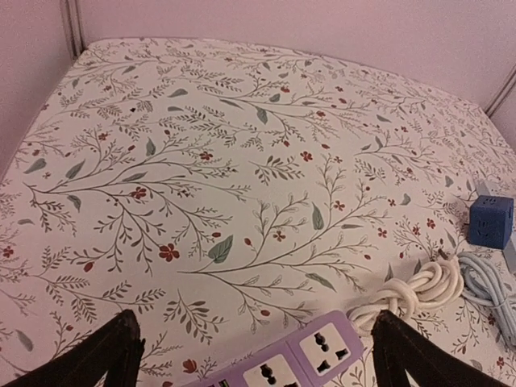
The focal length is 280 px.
<question>Which of the dark blue cube socket or the purple power strip sits with a smaller gap to the image's lower border?</question>
<answer>The purple power strip</answer>
<question>Suppose a radar at the camera lens pinged once. Would the echo off the purple power strip arrive before the echo off the dark blue cube socket?</question>
<answer>Yes</answer>
<question>If a scanner bar swept this photo starting at its right side, which would it pass over sooner, the purple power strip or the dark blue cube socket?</question>
<answer>The dark blue cube socket</answer>
<question>If depth keying removed only the more distant of the purple power strip and the dark blue cube socket, would the dark blue cube socket stay in the picture?</question>
<answer>No</answer>
<question>Were the purple power strip swapped with the dark blue cube socket, would the purple power strip move toward the right side of the frame?</question>
<answer>Yes</answer>
<question>Reading the image line by line, starting at the top like a page of text, which of the purple power strip or the dark blue cube socket comes later?</question>
<answer>The purple power strip</answer>
